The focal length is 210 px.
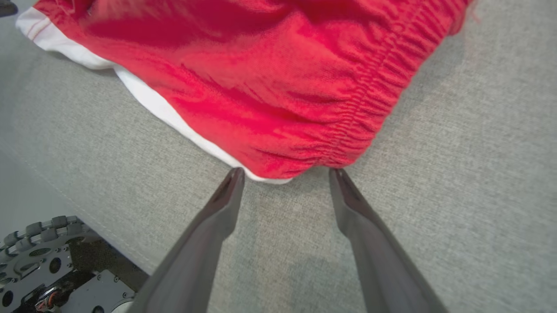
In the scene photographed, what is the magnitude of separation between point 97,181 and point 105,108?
5.4cm

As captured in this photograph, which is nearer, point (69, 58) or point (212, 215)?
point (212, 215)

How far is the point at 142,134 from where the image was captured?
13.9cm

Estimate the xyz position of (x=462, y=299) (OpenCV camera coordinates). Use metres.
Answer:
(0.078, 0.061, 0.086)

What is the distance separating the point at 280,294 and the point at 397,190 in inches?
2.93

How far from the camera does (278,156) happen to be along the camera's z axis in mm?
108

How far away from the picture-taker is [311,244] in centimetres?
10.3

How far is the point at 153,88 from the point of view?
0.464ft

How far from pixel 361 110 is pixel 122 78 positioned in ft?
0.534

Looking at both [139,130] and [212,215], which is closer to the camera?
[212,215]

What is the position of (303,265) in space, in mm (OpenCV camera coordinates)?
(12, 53, 101)

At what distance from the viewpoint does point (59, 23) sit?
0.166 metres

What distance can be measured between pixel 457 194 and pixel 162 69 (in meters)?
0.179

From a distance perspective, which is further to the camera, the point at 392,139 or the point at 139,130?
the point at 139,130

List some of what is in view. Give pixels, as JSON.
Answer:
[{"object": "shorts", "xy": [270, 78]}]

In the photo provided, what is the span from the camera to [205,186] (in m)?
0.120

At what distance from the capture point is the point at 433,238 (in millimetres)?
94

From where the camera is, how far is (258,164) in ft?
0.361
